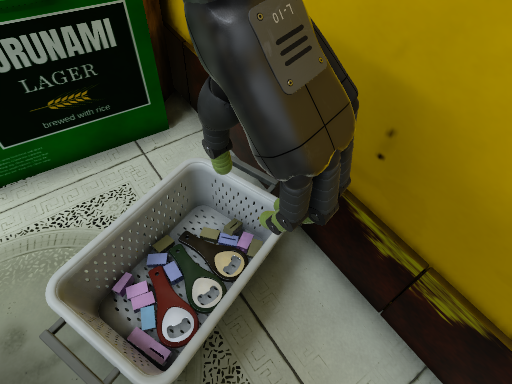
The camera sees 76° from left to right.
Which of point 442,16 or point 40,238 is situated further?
point 40,238

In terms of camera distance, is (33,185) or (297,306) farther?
(33,185)

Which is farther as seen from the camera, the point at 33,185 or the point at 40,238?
the point at 33,185

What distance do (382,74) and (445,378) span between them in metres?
0.337

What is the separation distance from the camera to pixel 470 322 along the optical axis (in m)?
0.300

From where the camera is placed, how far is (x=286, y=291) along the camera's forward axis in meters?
0.435

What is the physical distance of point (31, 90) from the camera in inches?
17.49

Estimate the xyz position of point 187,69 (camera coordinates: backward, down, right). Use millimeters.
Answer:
(-592, -220, -123)

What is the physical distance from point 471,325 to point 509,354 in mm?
32

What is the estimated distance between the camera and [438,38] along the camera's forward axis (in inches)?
8.81

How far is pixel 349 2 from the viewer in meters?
0.268

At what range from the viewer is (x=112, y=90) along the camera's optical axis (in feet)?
1.658

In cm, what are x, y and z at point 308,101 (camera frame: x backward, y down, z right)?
(-16.1, -4.4, 2.6)

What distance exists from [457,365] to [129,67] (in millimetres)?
564

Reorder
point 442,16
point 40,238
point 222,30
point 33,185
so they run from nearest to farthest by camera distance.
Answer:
1. point 222,30
2. point 442,16
3. point 40,238
4. point 33,185

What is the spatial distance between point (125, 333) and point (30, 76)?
352 millimetres

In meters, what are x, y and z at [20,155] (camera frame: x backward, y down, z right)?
(-0.499, -0.055, -0.358)

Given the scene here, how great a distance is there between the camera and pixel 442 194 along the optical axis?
10.85 inches

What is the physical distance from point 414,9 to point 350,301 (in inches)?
13.31

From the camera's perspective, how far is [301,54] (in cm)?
15.6

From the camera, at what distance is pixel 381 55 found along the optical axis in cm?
26.5

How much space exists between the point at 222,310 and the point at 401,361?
22.9 centimetres

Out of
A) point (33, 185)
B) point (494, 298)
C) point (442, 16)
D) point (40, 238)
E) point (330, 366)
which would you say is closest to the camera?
point (442, 16)
